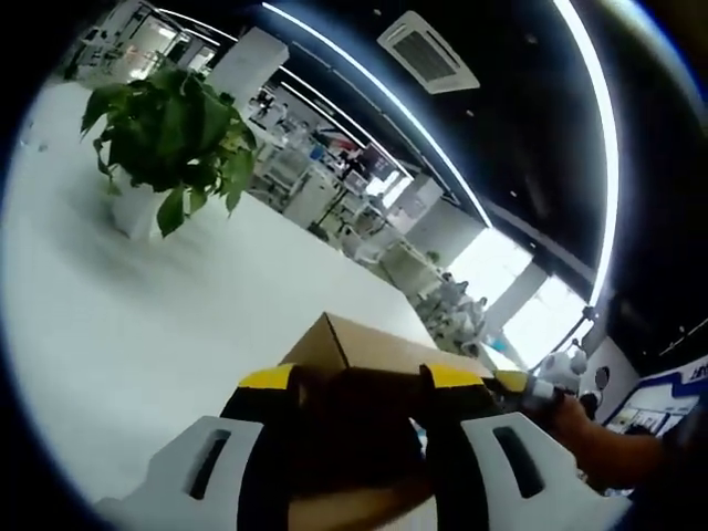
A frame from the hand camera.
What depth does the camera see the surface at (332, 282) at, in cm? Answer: 77.0 centimetres
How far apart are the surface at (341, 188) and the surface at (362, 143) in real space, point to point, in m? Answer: 2.966 metres
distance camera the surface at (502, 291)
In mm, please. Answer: 4499 millimetres
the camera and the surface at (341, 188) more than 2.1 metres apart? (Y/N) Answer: Y
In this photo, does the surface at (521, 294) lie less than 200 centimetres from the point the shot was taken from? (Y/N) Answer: N
